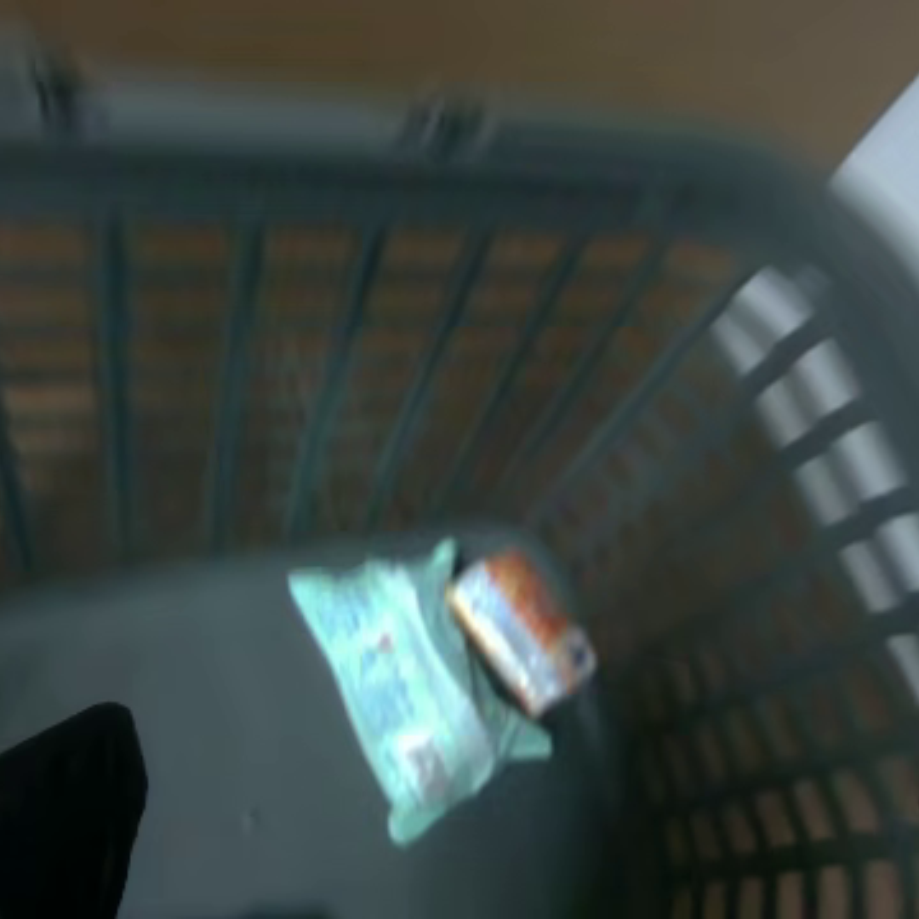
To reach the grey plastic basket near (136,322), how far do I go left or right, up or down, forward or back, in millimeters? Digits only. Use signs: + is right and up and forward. (-114, +3, +160)
